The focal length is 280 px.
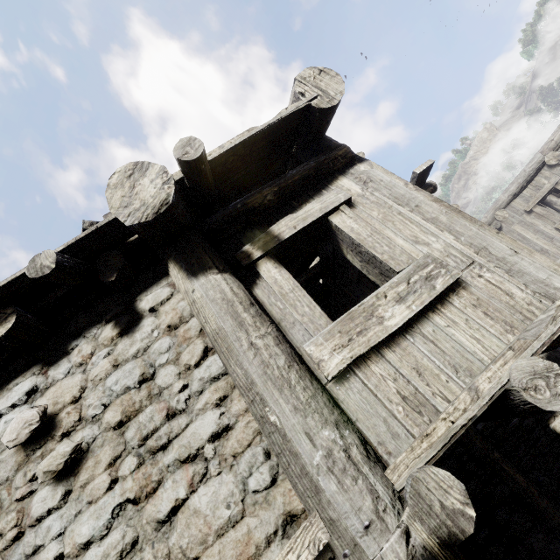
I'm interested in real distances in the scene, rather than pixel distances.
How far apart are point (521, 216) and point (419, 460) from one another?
12732 mm

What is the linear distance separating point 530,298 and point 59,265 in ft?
12.2

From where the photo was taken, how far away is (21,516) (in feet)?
6.15

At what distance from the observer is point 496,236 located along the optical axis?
7.89ft

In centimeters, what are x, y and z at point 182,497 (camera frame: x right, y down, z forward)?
(-61, 137, 176)

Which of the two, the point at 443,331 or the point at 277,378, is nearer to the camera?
the point at 277,378

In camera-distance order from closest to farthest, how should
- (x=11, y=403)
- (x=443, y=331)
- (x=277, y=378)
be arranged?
(x=277, y=378), (x=443, y=331), (x=11, y=403)

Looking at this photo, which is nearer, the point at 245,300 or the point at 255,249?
the point at 245,300

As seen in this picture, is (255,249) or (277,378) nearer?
(277,378)

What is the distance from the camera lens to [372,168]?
311cm

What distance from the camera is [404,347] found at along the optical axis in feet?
6.98

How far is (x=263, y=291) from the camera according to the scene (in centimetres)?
264

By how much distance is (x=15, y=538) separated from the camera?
5.94ft

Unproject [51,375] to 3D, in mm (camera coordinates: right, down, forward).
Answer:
(-1990, 833, 2436)

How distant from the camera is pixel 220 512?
168cm

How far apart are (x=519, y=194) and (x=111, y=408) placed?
45.7 feet

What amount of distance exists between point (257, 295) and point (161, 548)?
1.81m

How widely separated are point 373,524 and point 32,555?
209cm

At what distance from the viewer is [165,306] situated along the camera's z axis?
259cm

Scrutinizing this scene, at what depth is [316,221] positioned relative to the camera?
2902 mm

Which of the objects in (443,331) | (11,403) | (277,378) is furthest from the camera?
(11,403)

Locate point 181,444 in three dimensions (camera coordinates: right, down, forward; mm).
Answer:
(-679, 1138, 1932)

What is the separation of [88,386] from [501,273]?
3.54 m
